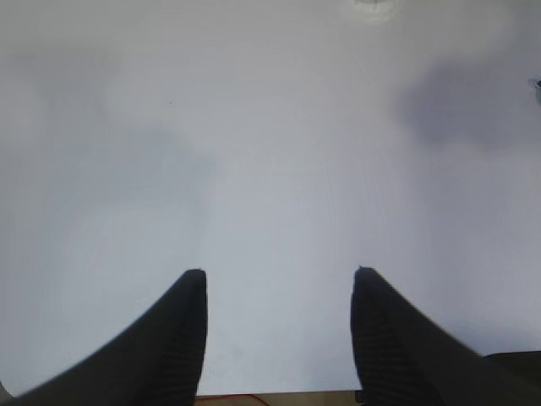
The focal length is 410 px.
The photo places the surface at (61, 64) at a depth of forty-one centimetres.
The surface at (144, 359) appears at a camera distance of seven centimetres.
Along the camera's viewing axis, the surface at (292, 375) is thirty-six centimetres out.
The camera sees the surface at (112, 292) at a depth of thirty-eight centimetres.
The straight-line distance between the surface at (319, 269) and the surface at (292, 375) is nine centimetres.
